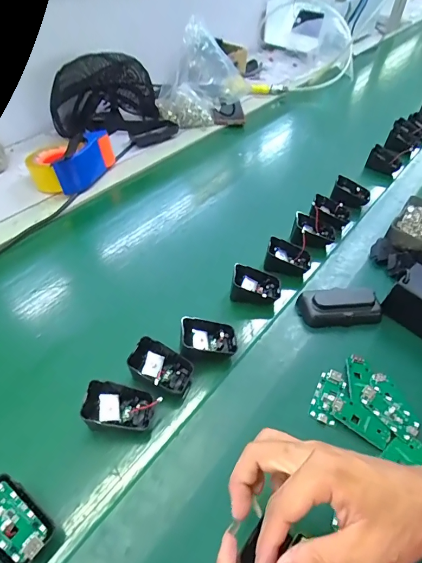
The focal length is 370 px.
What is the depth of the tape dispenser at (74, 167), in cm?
69.1
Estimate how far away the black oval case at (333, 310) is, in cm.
49.2
